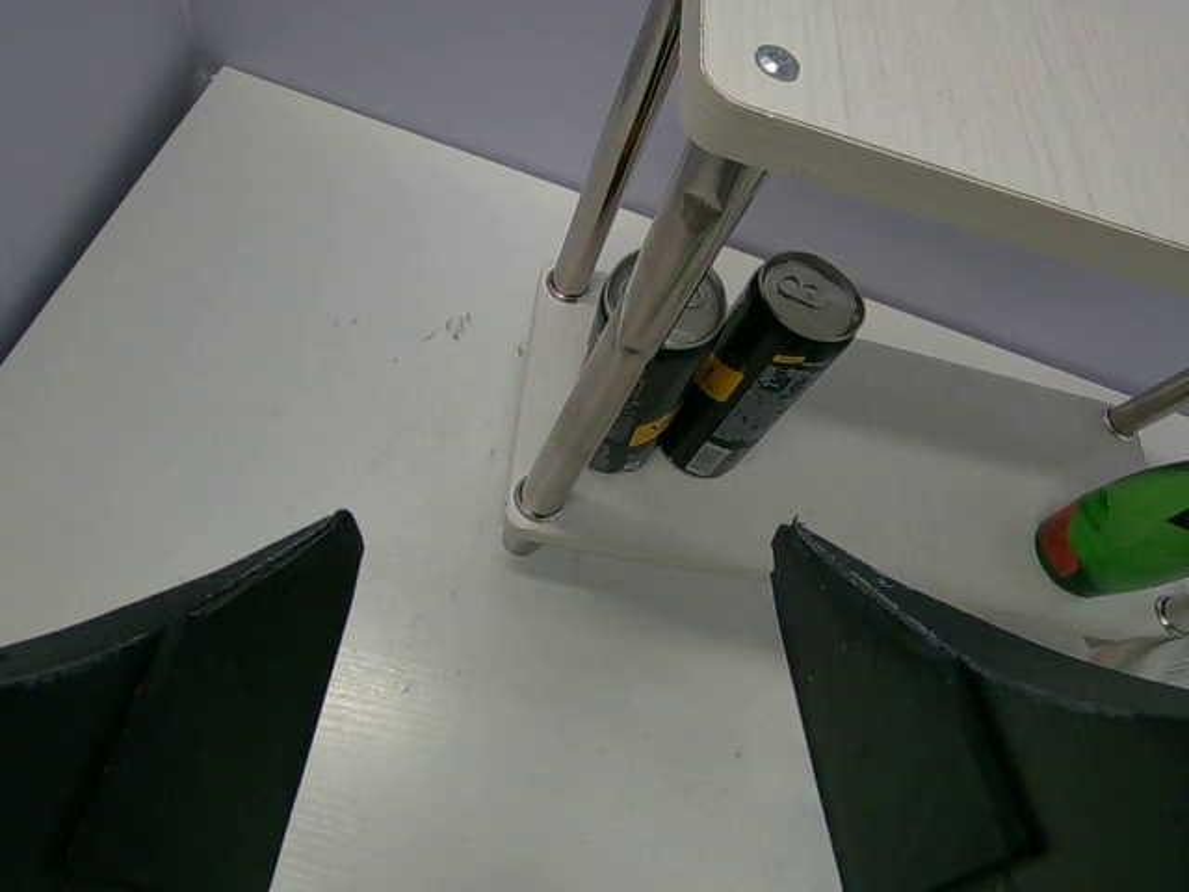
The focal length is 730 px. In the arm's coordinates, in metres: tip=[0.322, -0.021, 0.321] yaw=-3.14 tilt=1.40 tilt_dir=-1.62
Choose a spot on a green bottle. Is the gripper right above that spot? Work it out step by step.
Green bottle: pixel (1121, 539)
Going straight down, the gripper lands at: (426, 735)
Gap right in the image ≈ 0.398 m
Gap up in the image ≈ 0.118 m
Image right, in the arm's axes = (cos(yaw), sin(yaw)) = (cos(-3.14), sin(-3.14)) = (-1.000, -0.002)
Image up, in the arm's axes = (-sin(yaw), cos(yaw)) = (0.002, -1.000)
Move = gap right * image right + gap up * image up = 0.398 * (-1.000, -0.002) + 0.118 * (0.002, -1.000) = (-0.398, -0.119) m
New position = tip + move = (0.322, -0.021) + (-0.398, -0.119) = (-0.076, -0.140) m
Length of the move = sqrt((-0.398)^2 + (-0.119)^2) = 0.415 m
Lined up (within 0.02 m)? 0.415 >= 0.02, so no
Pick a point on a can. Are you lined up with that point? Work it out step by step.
Can: pixel (794, 320)
Going straight down, the gripper lands at: (426, 735)
Gap right in the image ≈ 0.126 m
Gap up in the image ≈ 0.160 m
Image right, in the arm's axes = (cos(yaw), sin(yaw)) = (cos(-3.14), sin(-3.14)) = (-1.000, -0.002)
Image up, in the arm's axes = (-sin(yaw), cos(yaw)) = (0.002, -1.000)
Move = gap right * image right + gap up * image up = 0.126 * (-1.000, -0.002) + 0.160 * (0.002, -1.000) = (-0.126, -0.160) m
New position = tip + move = (0.322, -0.021) + (-0.126, -0.160) = (0.196, -0.181) m
Length of the move = sqrt((-0.126)^2 + (-0.160)^2) = 0.204 m
Lined up (within 0.02 m)? 0.204 >= 0.02, so no
